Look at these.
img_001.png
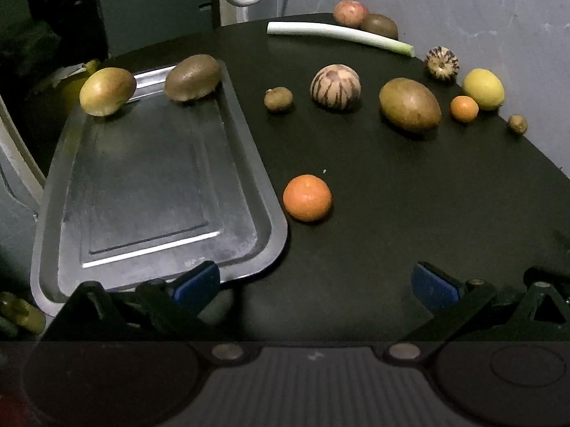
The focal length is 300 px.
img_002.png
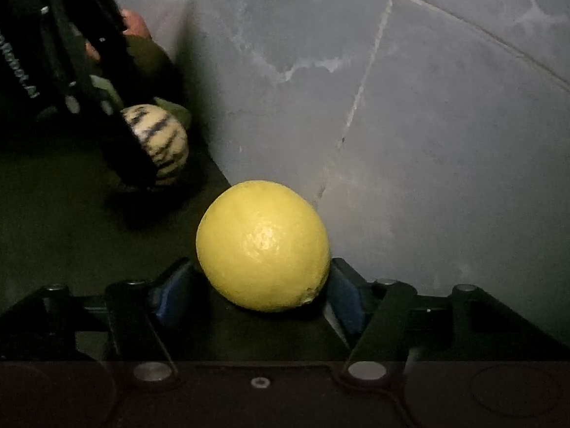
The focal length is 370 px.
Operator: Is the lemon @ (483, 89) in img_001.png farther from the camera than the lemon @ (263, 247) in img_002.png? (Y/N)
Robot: Y
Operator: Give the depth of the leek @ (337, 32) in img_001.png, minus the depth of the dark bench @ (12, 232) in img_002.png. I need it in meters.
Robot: 0.28
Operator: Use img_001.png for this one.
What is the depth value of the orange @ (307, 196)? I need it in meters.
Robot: 0.21
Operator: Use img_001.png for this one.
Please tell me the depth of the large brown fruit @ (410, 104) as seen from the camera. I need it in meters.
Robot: 0.28
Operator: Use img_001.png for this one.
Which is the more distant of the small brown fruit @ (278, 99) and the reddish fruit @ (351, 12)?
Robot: reddish fruit
